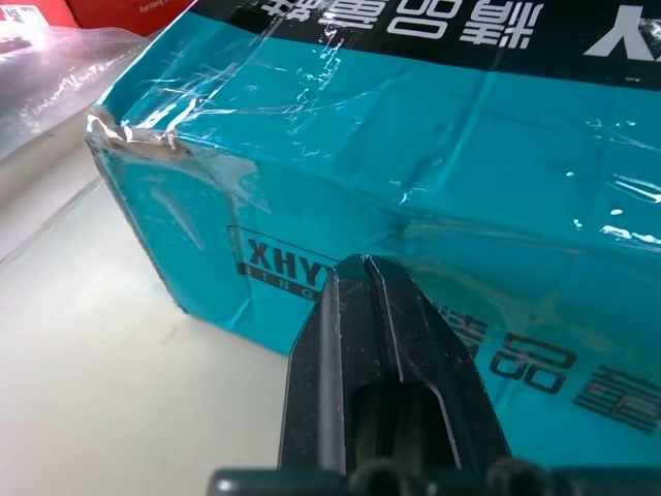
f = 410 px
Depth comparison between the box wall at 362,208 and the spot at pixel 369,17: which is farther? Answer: the spot at pixel 369,17
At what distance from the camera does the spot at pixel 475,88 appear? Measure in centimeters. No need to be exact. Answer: Somewhere near 10 centimeters.
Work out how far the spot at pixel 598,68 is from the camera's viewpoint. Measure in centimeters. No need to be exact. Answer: Roughly 10 centimeters.
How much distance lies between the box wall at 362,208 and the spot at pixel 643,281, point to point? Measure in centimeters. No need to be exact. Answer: 6 centimeters
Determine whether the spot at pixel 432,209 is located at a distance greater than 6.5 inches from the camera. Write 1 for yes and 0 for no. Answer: 0
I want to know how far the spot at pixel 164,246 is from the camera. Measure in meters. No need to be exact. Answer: Depth: 0.14 meters.
